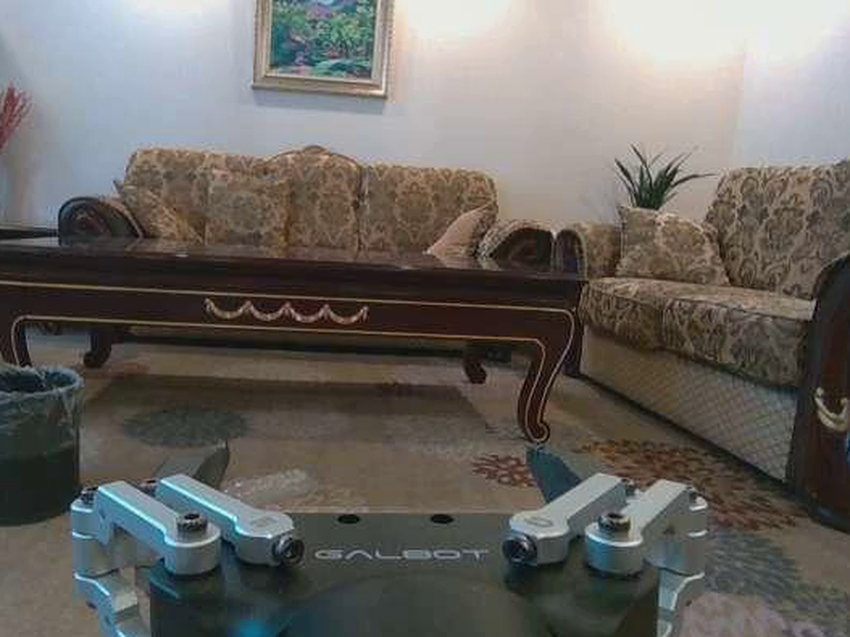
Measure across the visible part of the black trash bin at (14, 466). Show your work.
Real span ≈ 33.3 cm
Edges: (13, 523), (18, 368)
Apparent span = √((18 - 13)² + (523 - 368)²) = 155 px
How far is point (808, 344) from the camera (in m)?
1.472
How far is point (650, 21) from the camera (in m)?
3.767
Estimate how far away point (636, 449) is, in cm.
188.7
